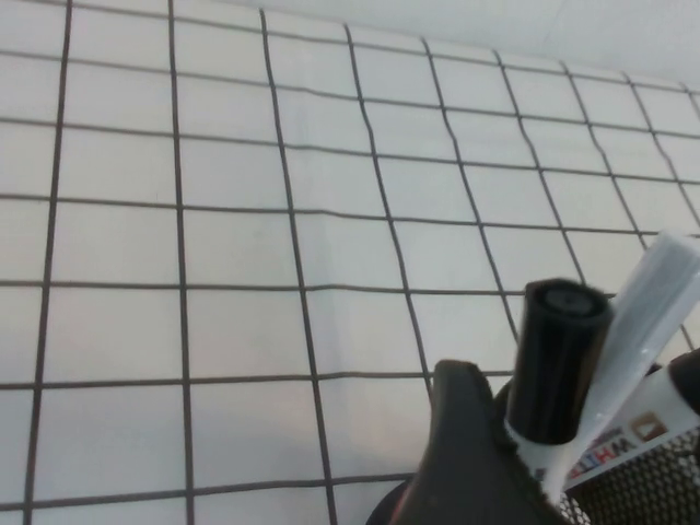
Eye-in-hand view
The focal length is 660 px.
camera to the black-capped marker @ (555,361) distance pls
About 0.12 meters.
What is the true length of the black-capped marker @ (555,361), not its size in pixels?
About 0.04 meters.
